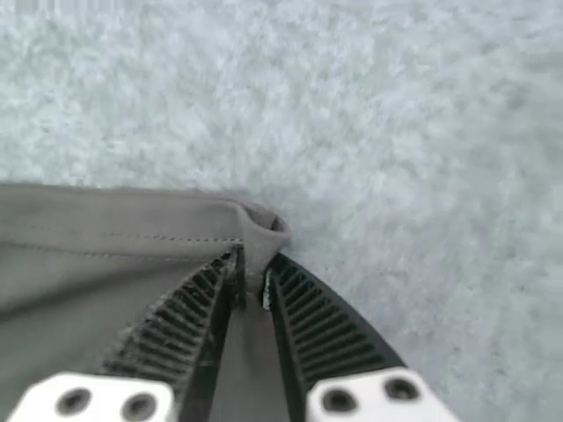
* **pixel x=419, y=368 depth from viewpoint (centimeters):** 14.2
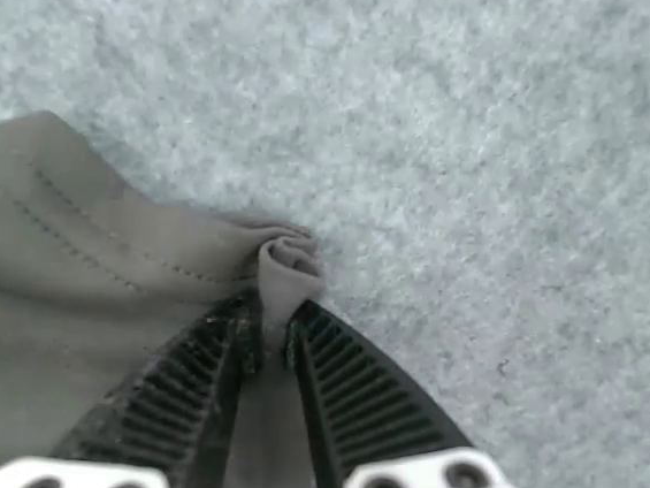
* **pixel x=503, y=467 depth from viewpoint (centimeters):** 14.6
